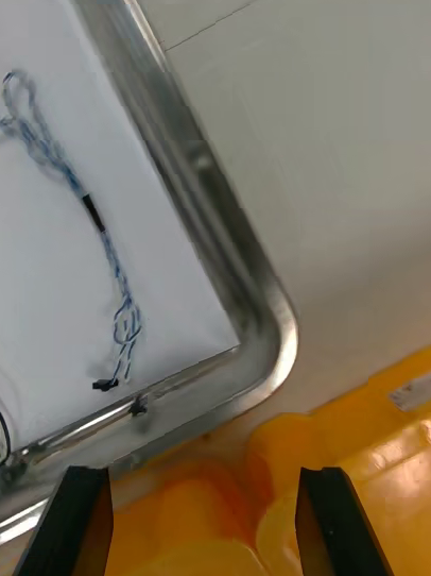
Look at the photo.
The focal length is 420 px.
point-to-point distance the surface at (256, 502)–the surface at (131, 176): 7 inches.
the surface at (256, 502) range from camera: 8 inches.
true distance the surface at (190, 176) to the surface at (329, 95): 3 inches.
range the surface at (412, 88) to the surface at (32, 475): 11 inches.
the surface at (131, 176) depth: 8 inches.
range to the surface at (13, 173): 8 inches.
